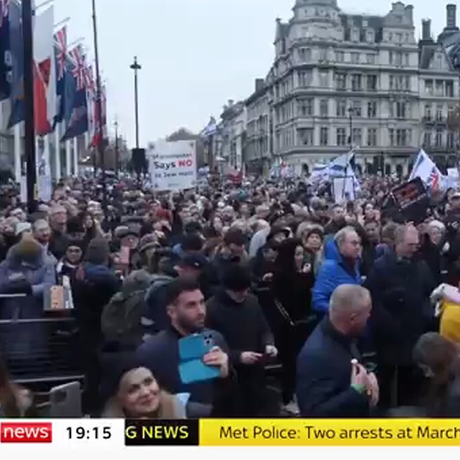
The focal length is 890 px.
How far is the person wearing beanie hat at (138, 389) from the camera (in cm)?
340.4
